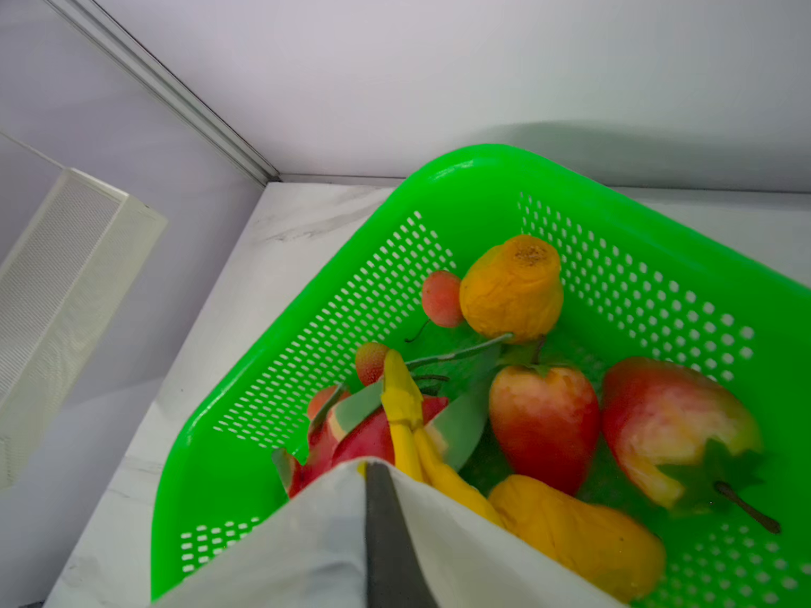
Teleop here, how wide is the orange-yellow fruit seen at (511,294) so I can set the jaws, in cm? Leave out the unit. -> 6.4
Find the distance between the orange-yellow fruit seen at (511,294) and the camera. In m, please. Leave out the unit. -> 0.221
